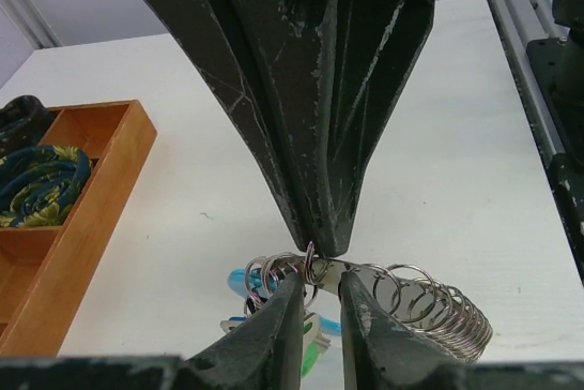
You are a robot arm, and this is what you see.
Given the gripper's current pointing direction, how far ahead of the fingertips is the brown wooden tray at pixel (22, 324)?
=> About 5.7 cm
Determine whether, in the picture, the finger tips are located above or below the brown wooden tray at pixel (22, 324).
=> Above
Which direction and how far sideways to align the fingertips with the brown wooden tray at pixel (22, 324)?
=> 21.7 cm to the left
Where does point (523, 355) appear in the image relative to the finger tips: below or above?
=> Below
